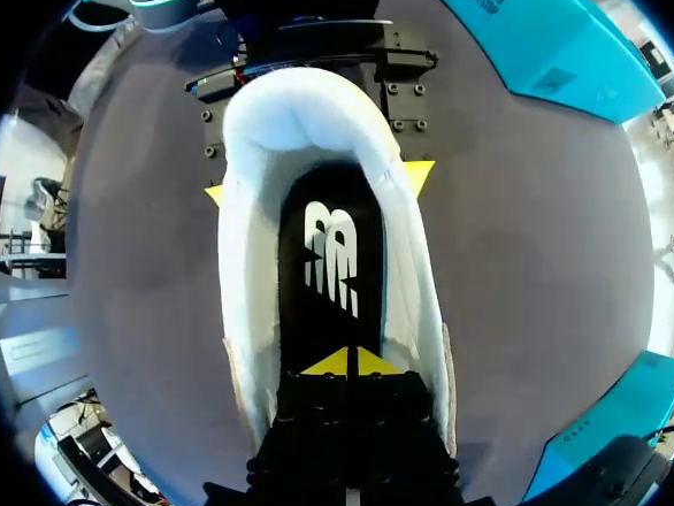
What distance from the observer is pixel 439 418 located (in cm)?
6.5

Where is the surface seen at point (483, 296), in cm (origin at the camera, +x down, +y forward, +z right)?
(3.2, 15.6, 10.9)

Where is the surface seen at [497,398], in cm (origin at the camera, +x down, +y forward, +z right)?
(12.9, 15.0, 13.9)

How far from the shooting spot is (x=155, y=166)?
0.18 metres

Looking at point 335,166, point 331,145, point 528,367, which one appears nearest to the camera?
point 331,145

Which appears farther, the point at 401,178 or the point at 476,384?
the point at 476,384

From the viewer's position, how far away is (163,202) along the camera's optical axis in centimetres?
17.8

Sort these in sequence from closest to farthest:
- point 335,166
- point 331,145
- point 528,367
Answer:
point 331,145
point 335,166
point 528,367

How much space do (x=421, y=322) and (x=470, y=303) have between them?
10.0 centimetres

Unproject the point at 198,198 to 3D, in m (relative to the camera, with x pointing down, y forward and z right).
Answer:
(-0.046, 0.175, -0.116)

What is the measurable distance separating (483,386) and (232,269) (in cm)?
20.3

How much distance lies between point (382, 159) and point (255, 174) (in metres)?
0.04

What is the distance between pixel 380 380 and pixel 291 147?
3.48 inches

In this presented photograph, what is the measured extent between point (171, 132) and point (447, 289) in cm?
28.9

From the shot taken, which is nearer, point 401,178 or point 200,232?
point 401,178

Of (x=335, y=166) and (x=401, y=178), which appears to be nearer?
(x=401, y=178)

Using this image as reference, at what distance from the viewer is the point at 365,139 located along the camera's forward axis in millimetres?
64

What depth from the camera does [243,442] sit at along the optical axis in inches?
6.57

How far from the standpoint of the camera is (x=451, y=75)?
6.39 inches

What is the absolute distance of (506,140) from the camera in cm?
15.7

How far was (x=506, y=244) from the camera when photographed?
0.15m

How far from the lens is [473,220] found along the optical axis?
0.16 m

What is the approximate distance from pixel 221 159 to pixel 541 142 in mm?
265
